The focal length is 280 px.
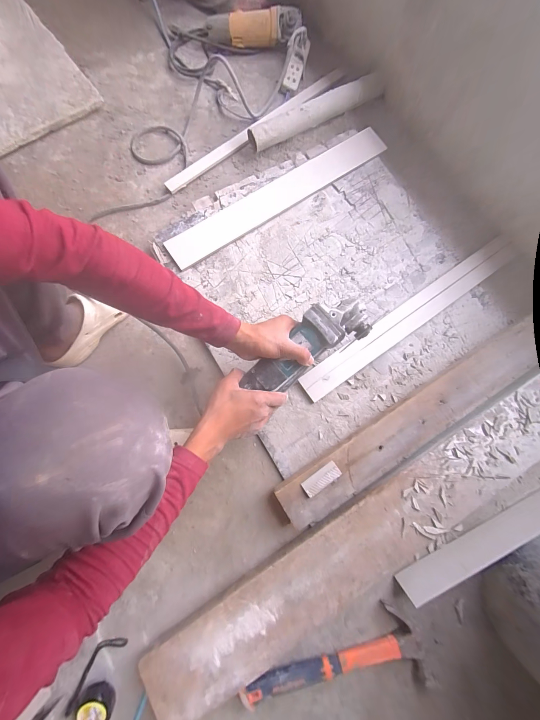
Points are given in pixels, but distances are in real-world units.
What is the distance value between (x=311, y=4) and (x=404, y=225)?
648 millimetres

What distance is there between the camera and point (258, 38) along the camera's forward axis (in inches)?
28.49

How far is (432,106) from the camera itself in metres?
0.617

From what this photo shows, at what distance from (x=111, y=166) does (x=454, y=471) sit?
1.008 meters

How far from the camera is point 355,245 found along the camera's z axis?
64.1 centimetres

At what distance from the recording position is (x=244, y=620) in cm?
45.1

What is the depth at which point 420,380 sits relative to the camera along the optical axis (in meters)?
0.579

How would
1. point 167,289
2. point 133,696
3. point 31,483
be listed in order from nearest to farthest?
1. point 31,483
2. point 167,289
3. point 133,696

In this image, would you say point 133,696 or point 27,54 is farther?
point 27,54

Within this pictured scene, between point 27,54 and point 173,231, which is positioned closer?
point 173,231

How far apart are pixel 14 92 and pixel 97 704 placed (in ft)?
4.175

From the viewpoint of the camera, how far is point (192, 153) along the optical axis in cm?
70.1

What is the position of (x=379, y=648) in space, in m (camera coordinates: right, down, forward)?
(0.188, 0.494, 0.469)

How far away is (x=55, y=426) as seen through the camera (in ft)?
0.542

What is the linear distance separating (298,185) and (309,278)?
228 millimetres

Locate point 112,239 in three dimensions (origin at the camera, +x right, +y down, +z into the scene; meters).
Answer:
(-0.179, -0.137, 0.315)

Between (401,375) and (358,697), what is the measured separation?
57.4 cm

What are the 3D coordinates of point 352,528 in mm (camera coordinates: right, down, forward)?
(144, 297, 481)

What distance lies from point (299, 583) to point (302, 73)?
117.2 centimetres

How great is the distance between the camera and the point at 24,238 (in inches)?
9.62

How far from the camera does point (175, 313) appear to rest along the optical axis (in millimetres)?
364

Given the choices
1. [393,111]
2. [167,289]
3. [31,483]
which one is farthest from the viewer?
[393,111]

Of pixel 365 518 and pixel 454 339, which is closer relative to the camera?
pixel 365 518
